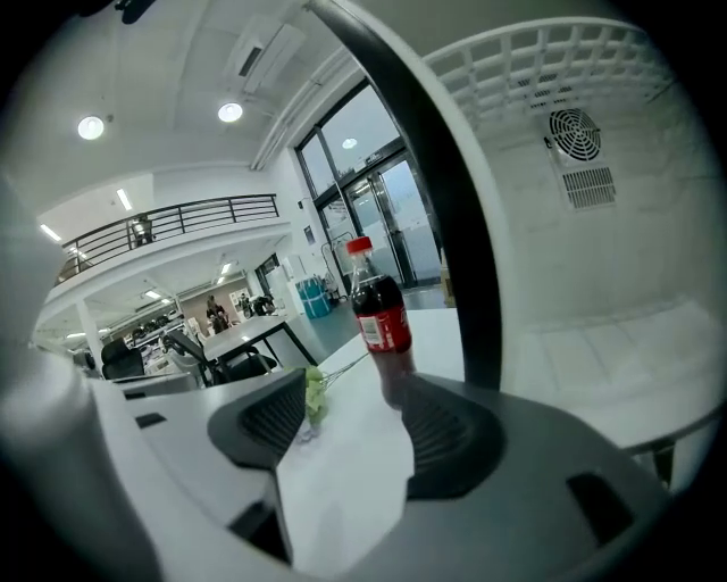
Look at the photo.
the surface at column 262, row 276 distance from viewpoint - 6.11 metres
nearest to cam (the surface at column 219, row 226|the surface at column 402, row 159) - the surface at column 402, row 159
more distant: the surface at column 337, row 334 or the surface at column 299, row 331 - the surface at column 299, row 331
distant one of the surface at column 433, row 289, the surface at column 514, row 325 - the surface at column 433, row 289
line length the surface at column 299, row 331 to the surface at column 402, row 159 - 3.85 metres
